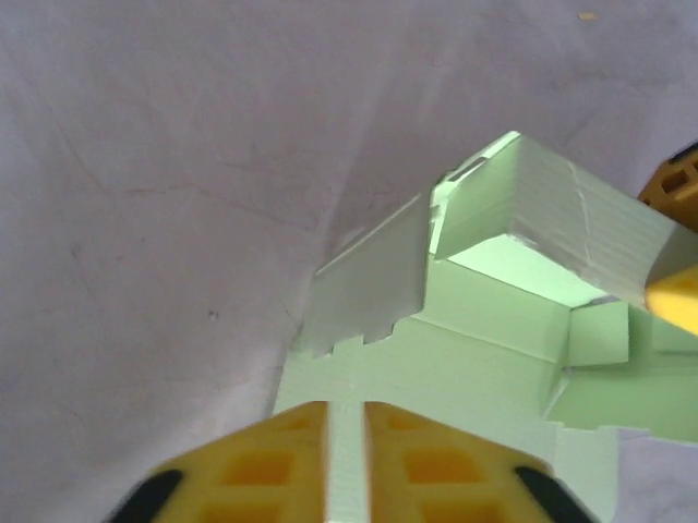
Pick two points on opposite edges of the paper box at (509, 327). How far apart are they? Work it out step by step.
Physical span ≈ 18.5 cm
Endpoints: (302, 327), (674, 327)
Apparent span = 674 - 302 = 372 px
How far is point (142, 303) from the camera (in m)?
0.18
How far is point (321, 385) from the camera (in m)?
0.20
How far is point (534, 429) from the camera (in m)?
0.25
